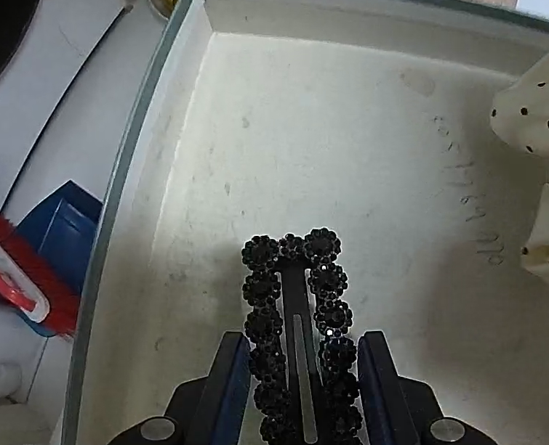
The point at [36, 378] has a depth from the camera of 0.73 meters.
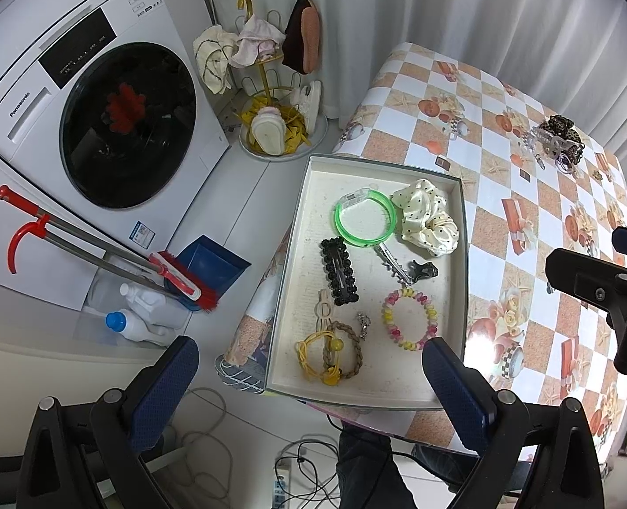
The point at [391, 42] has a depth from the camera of 0.66 meters.
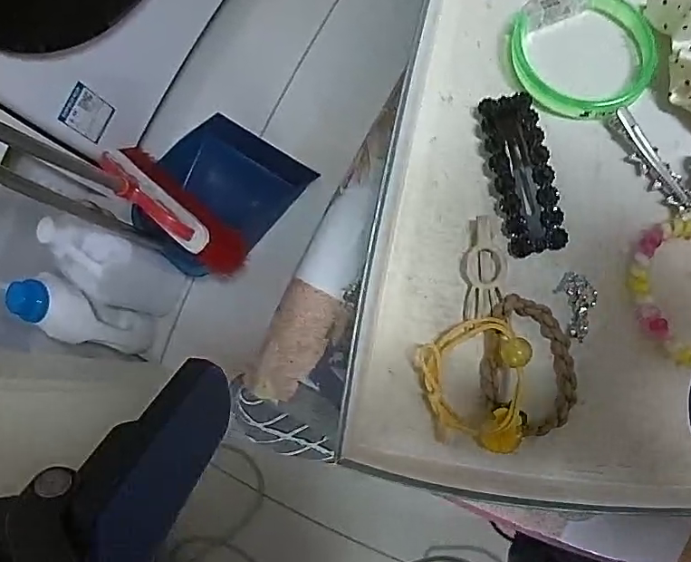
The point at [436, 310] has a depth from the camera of 0.26 meters.
